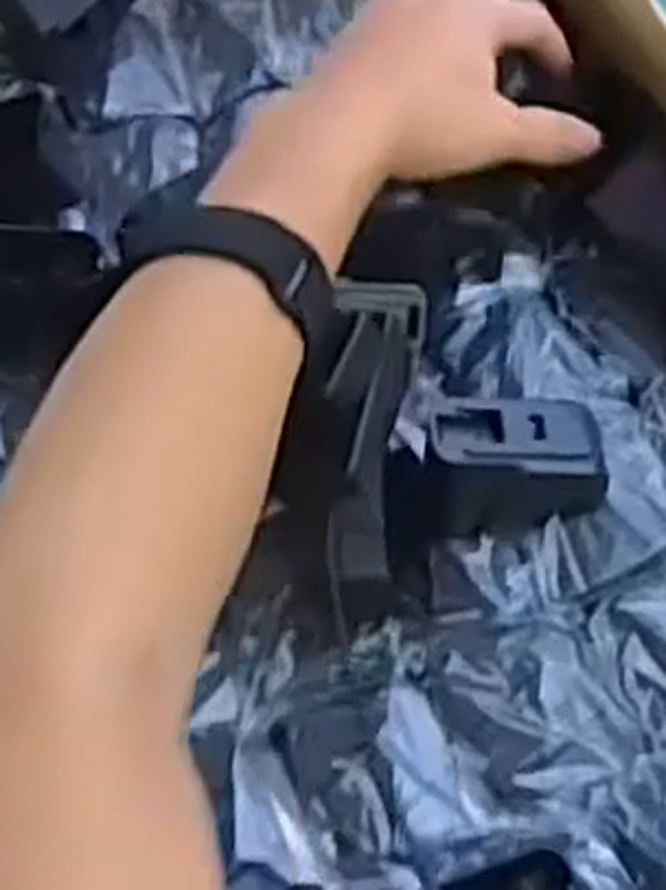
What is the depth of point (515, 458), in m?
0.51
